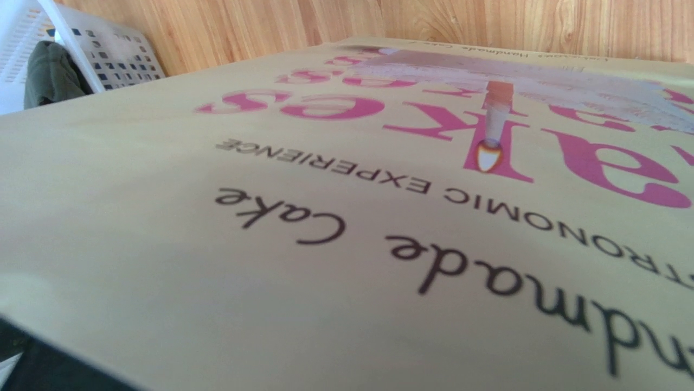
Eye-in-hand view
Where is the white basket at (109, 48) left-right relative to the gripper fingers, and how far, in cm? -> Roughly 23.5 centimeters left.
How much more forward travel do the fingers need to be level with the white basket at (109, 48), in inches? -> 9.6 inches forward.
